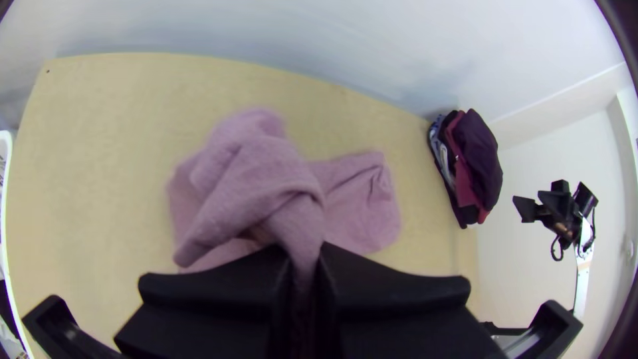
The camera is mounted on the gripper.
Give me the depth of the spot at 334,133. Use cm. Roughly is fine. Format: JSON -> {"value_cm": 40}
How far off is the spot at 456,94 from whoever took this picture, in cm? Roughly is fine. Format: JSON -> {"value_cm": 58}
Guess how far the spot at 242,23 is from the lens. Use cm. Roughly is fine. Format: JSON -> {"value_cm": 31}
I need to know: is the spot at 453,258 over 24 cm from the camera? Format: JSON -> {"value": true}
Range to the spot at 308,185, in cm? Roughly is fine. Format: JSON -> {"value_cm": 9}
